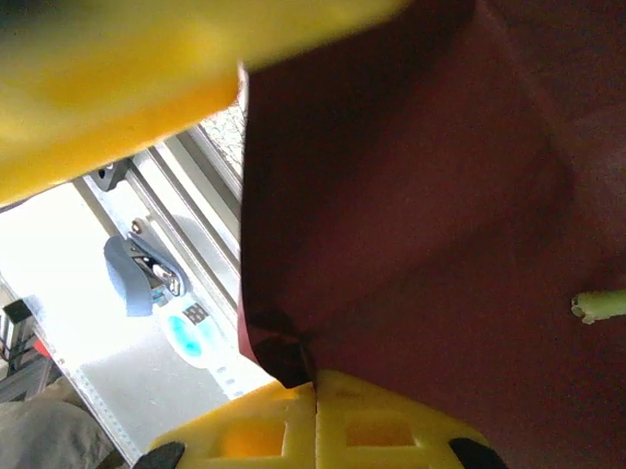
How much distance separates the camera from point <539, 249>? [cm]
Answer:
Maybe 13.1 cm.
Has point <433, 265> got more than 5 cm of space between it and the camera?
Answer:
yep
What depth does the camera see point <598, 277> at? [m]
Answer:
Looks like 0.129 m.
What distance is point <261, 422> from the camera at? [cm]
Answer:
I'd estimate 7.2 cm.
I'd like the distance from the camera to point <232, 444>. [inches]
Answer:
It's roughly 2.8 in from the lens.
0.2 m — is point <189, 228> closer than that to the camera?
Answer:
nope
